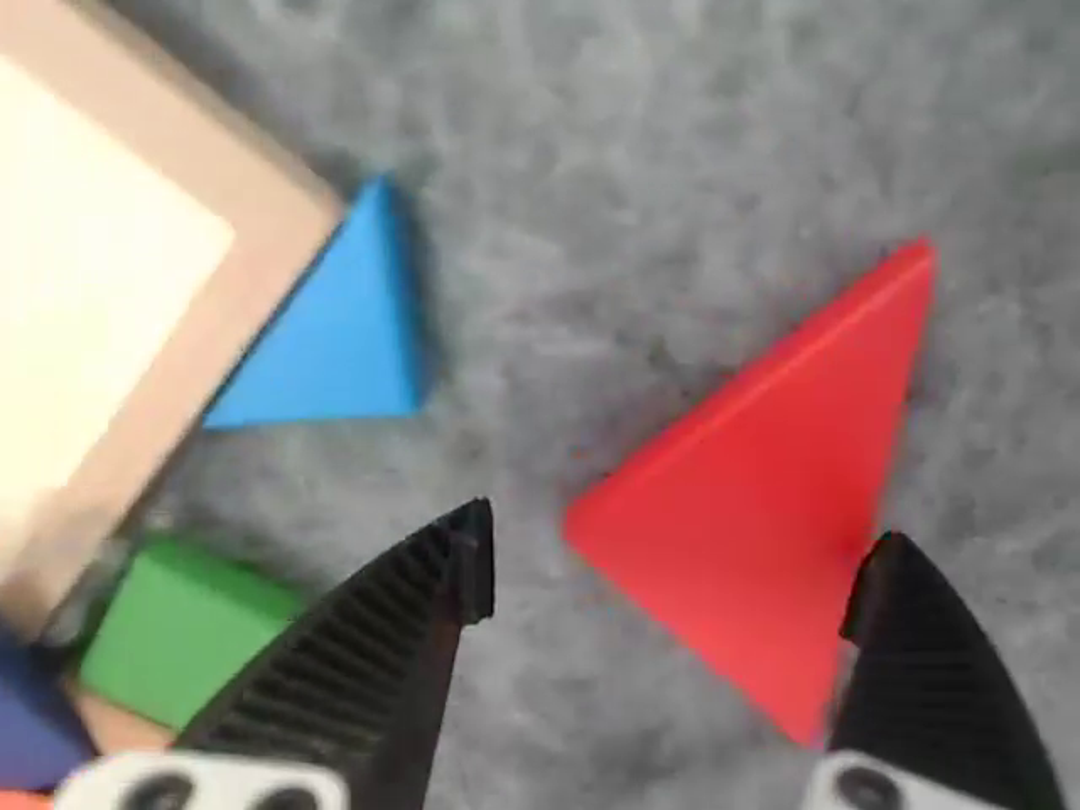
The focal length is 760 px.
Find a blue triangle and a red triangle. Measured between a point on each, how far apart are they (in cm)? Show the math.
Blue triangle: pixel (336, 329), depth ≈ 10.7 cm
Red triangle: pixel (768, 491), depth ≈ 11.7 cm
Gap across the image ≈ 6.8 cm
Depth gap = 11.7 - 10.7 = 1.0 cm
Total distance = √(gap across the image² + depth gap²) = √(6.8² + 1.0²) = 6.9 cm
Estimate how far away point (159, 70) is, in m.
0.094
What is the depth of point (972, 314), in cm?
11.3
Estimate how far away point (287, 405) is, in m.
0.113
